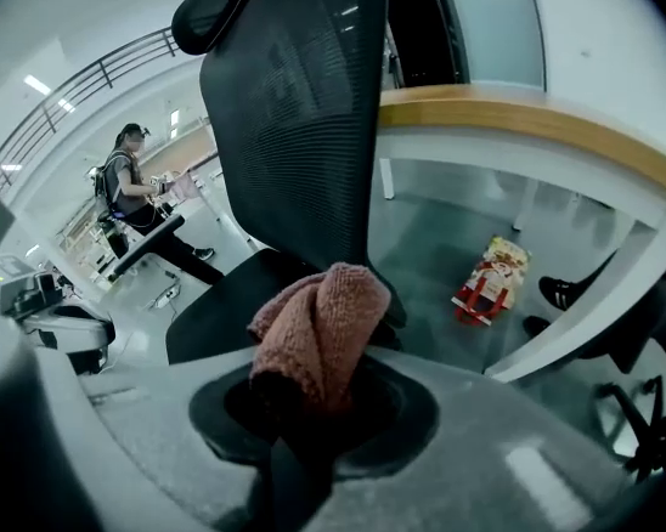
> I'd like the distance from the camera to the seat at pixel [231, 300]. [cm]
Somewhere near 45.9 cm.
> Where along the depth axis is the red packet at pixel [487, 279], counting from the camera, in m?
Roughly 0.608 m from the viewpoint.
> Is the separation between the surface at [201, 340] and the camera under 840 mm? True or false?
true
